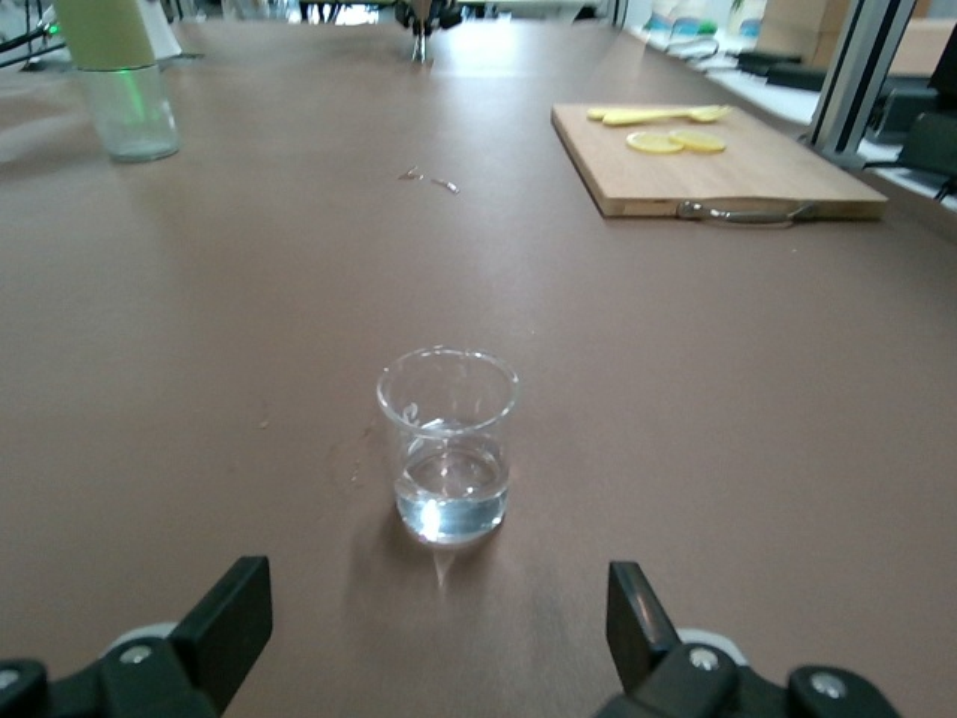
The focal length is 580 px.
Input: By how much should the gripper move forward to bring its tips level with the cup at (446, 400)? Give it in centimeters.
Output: 12.5 centimeters.
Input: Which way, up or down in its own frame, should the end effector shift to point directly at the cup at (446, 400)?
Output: Up.
